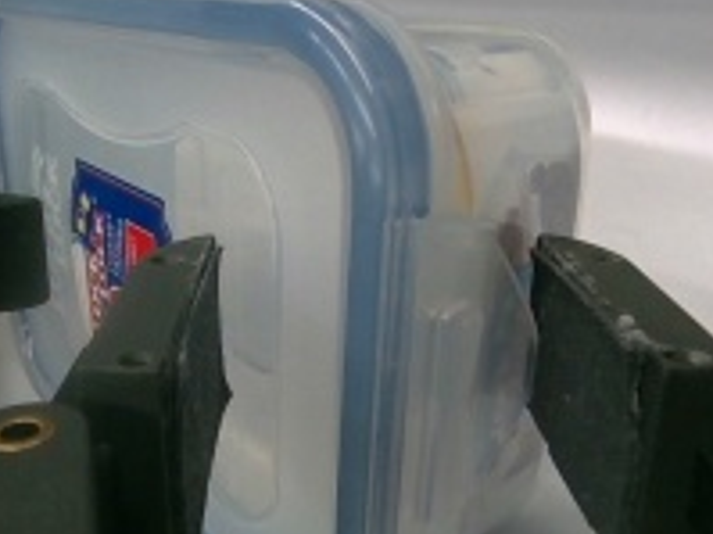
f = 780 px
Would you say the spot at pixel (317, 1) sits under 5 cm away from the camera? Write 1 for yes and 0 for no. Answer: 0
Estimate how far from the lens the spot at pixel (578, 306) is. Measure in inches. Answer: about 3.4 in
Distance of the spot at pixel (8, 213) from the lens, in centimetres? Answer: about 14.3 cm
